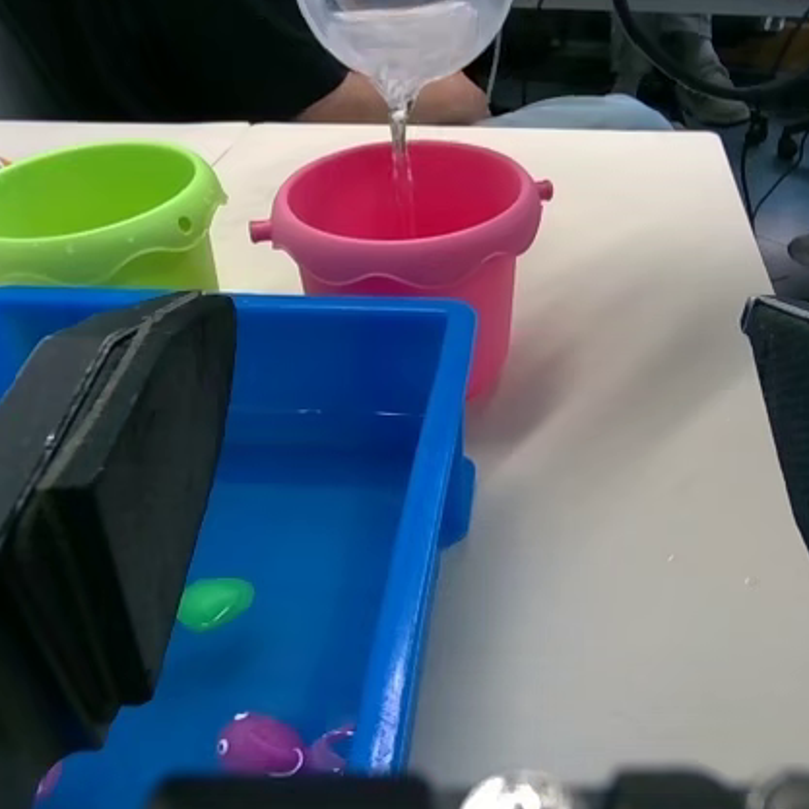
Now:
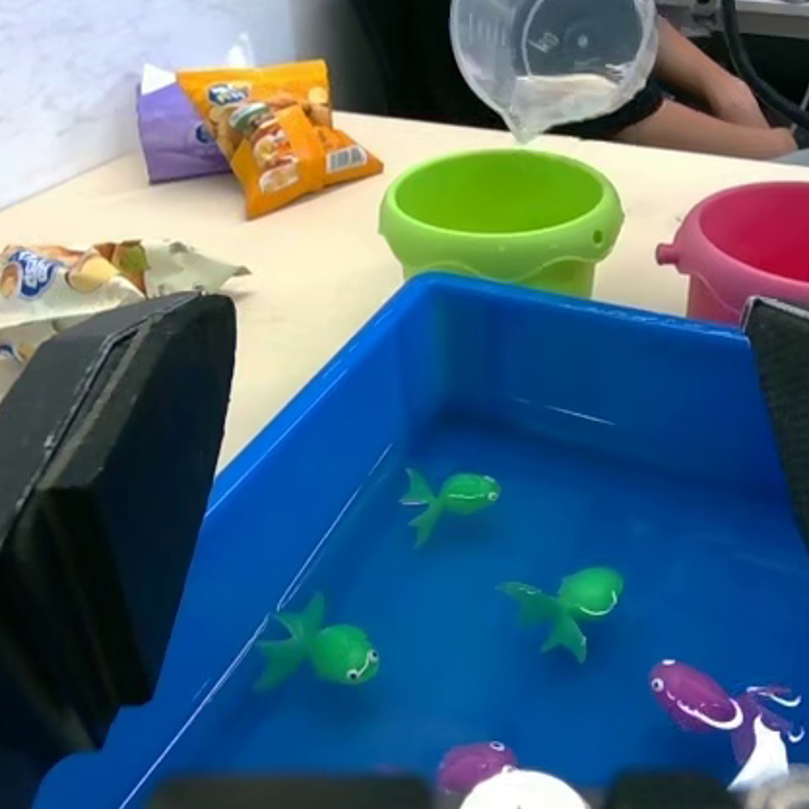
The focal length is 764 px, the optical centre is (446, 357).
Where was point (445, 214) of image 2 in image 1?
[44, 220]
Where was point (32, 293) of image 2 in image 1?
out of view
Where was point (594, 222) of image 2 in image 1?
[179, 208]
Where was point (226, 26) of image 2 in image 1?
out of view
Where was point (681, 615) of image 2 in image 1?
[281, 594]
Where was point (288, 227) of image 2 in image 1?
out of view
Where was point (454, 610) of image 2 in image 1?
hidden
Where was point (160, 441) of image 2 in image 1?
on the gripper
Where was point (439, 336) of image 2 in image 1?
[20, 354]
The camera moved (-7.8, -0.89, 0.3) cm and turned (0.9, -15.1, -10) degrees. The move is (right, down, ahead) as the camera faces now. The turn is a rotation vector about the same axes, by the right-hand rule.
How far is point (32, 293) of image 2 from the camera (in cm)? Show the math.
Same point in image 1: out of view, so can't triangulate
Estimated depth ≈ 37.7 cm
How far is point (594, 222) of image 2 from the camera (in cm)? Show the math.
Same point in image 1: (179, 208)
Lens distortion: small
Corrected for the turn = (179, 208) rotated by (-0.9, 15.1, 10) degrees = (417, 203)
Disparity in x = 417 − 594 = -177 px
Pixels from centre = 417 − 446 = -29 px
Depth = (focal length × move right − pixels from centre × move ahead) / disparity = (764 × (-7.8) − (-29) × 0.3) / (-177) = (-5959.2 − (-8.7)) / (-177) = -5950.5 / (-177) = 33.6 cm
